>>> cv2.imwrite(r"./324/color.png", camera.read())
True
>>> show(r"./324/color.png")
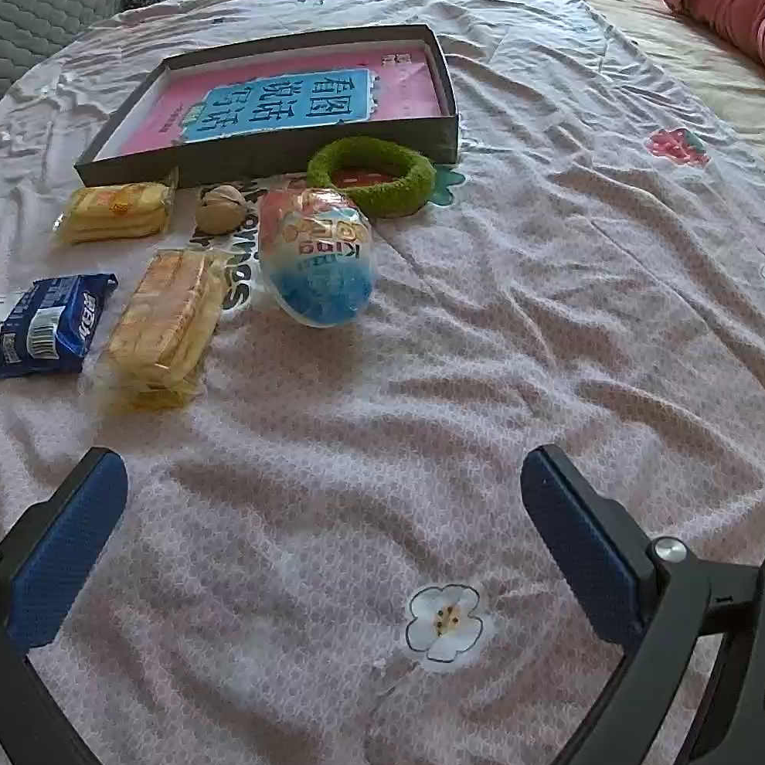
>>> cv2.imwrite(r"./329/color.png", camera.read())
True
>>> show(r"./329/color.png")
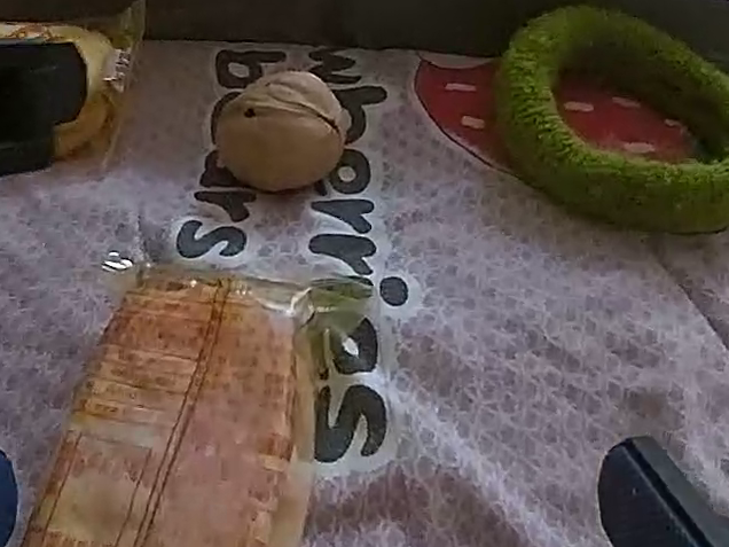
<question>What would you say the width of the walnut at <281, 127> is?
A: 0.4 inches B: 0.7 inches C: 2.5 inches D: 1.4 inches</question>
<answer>D: 1.4 inches</answer>
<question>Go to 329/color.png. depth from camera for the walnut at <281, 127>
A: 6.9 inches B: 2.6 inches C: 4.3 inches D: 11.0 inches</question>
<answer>A: 6.9 inches</answer>
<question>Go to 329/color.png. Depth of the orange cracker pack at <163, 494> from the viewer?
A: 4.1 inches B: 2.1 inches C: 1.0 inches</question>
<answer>A: 4.1 inches</answer>
